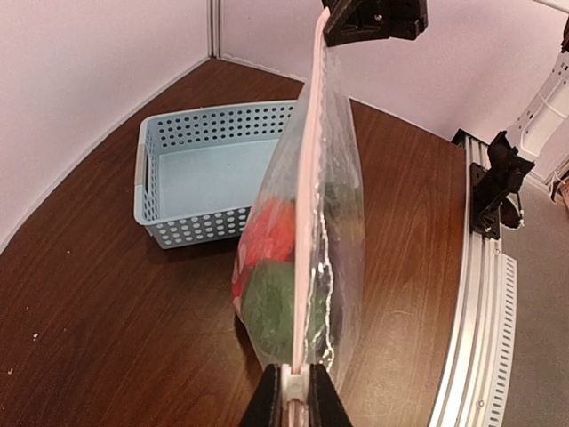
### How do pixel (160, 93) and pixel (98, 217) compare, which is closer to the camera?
pixel (98, 217)

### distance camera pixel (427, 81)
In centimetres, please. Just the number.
59.6

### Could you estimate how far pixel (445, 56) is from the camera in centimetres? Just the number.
53.2

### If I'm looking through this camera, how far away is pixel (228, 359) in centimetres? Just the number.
32.7

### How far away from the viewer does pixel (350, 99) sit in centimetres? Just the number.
66.6

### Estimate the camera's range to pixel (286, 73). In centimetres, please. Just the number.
72.3

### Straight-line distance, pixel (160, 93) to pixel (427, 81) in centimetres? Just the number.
62.0

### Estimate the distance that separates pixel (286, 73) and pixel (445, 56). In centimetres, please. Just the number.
40.3

